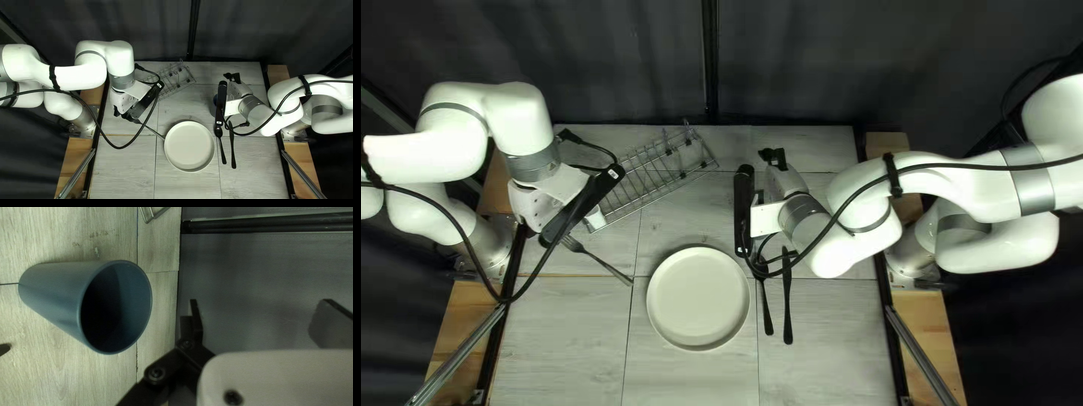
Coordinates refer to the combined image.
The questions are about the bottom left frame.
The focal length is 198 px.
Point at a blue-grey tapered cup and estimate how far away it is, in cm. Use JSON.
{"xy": [51, 291], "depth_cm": 18.2}
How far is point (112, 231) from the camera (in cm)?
33.8
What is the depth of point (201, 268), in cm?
57.0
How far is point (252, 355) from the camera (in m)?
0.081
